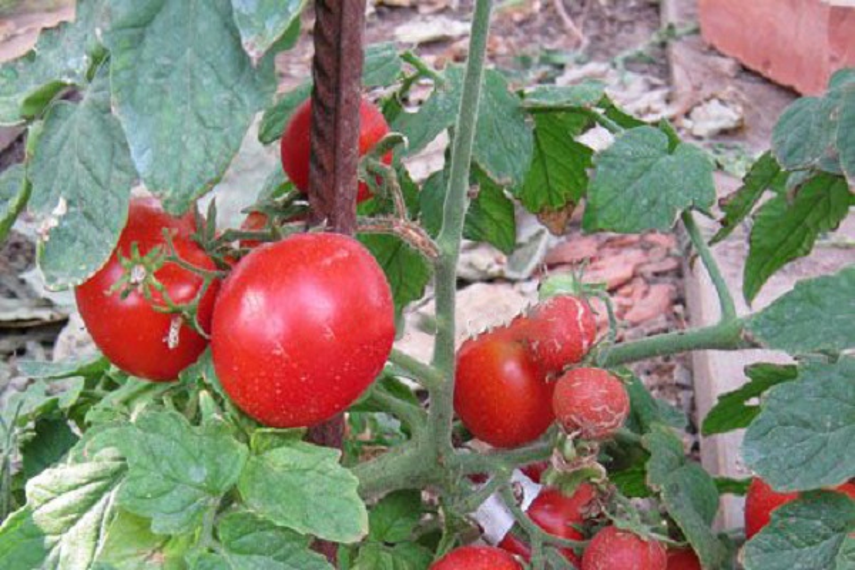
**Question:** Estimate the camera's range to the green leaf at (80, 187).
**Answer:** 56.3 cm

**Question:** the green stem at (710, 267) or the cluster of tomatoes at (252, 312) nearer to camera
**Answer:** the cluster of tomatoes

**Question:** Give me the range from the camera to the ripe red tomato at (302, 328).
**Answer:** 57.9 cm

**Question:** Please give distance of the green stem at (710, 267) from the ripe red tomato at (302, 328).
**Answer:** 21.6 cm

**Question:** please estimate depth for point (288, 260)
**Answer:** 58.3 cm

**Question:** Point (329, 154) — depth?
**Answer:** 60.5 cm

**Question:** What's the range from the camera to point (565, 403)?
**Answer:** 66.2 cm

**Question:** Estimate how far from the lens point (795, 482) is.
**Answer:** 64.5 cm

